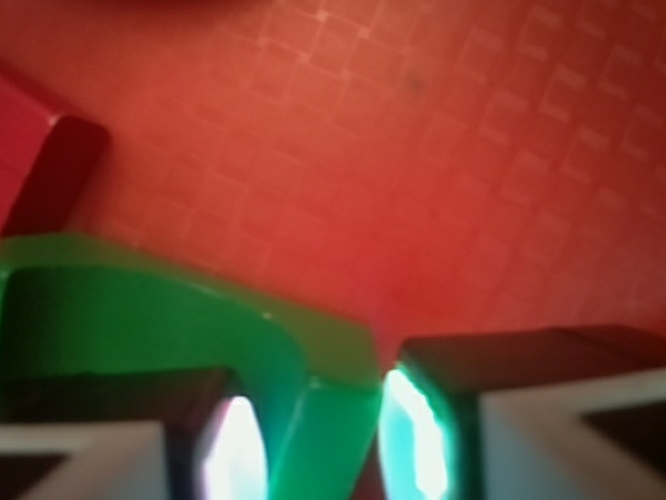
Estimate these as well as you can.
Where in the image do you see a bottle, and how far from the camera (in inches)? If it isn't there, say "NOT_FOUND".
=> NOT_FOUND
Does the green block at (125,318) fall at a range of less than 1 inch from the camera? Yes or no? If it isn't there, say "NOT_FOUND".
=> No.
